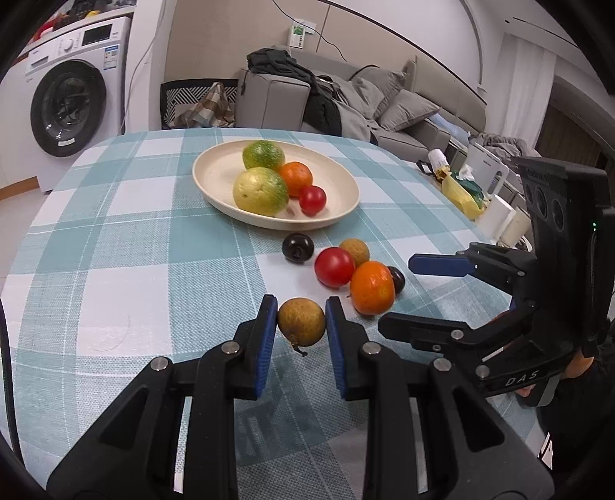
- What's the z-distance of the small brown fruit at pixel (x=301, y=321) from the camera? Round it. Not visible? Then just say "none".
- Roughly 12 cm.
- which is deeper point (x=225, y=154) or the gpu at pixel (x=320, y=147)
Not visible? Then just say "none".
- none
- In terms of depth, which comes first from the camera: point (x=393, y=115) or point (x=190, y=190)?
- Point (x=190, y=190).
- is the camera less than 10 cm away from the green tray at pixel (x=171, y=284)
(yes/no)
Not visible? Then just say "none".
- none
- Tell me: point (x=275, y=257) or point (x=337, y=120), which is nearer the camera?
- Point (x=275, y=257).
